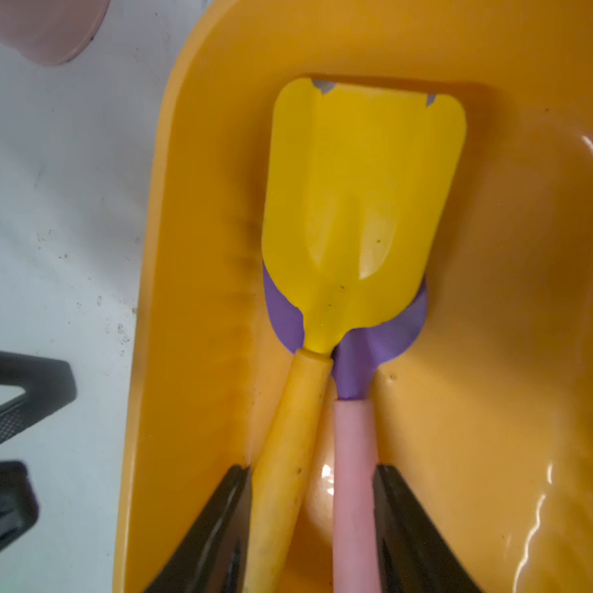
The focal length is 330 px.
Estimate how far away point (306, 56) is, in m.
0.114
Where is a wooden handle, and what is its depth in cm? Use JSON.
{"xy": [280, 470], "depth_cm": 13.3}
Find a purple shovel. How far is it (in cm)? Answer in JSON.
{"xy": [369, 347], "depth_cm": 13.8}
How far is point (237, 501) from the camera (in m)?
0.084
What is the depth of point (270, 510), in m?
0.130
